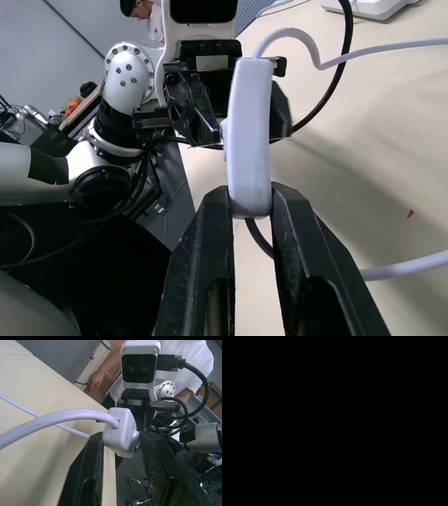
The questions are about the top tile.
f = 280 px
Check whether the spot at pixel (345, 145) lies at a greater depth than the switch at (249, 140). -> Yep
Which is the far one, the spot at pixel (406, 139) or the spot at pixel (296, 221)? -> The spot at pixel (406, 139)
Could you check if the spot at pixel (126, 142) is closer to the camera than 50 cm? -> Yep
Estimate the distance that separates the switch at (249, 140) and the spot at pixel (126, 142). -> Roughly 23.8 cm
Of the spot at pixel (361, 196) and the spot at pixel (240, 112), which lies nearer to the camera? -> The spot at pixel (240, 112)
How far does the camera sit from the spot at pixel (391, 34)? -> Roughly 34.3 cm
If you stretched a string from the spot at pixel (345, 145) straight to the spot at pixel (361, 196), how long would it be? -> Roughly 6.7 cm
